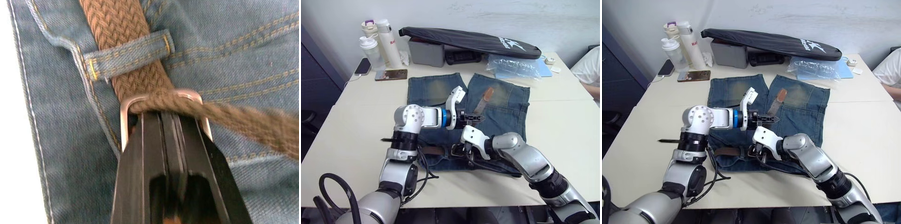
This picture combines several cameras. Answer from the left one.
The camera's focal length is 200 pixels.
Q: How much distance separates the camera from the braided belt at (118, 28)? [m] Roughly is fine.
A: Maybe 0.11 metres.
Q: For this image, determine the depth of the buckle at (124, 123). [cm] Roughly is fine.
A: Looks like 9 centimetres.
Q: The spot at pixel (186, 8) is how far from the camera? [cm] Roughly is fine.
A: Maybe 12 centimetres.
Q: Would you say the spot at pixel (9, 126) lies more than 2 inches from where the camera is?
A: Yes
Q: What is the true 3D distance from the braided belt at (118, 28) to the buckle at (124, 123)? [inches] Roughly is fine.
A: Around 2 inches, point to point.
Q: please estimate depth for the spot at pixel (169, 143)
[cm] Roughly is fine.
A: Depth: 6 centimetres.
